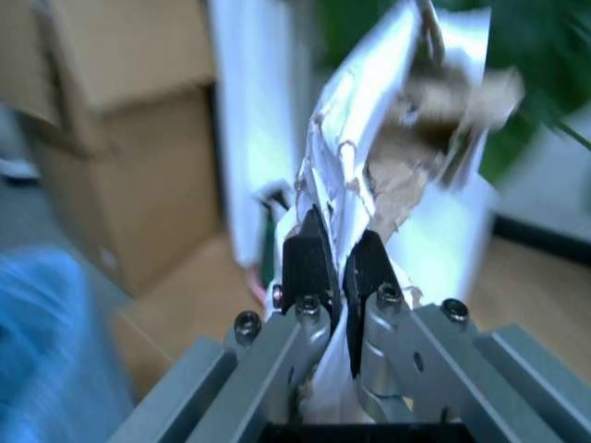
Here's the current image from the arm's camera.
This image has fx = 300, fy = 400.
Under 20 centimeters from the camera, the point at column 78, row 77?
No
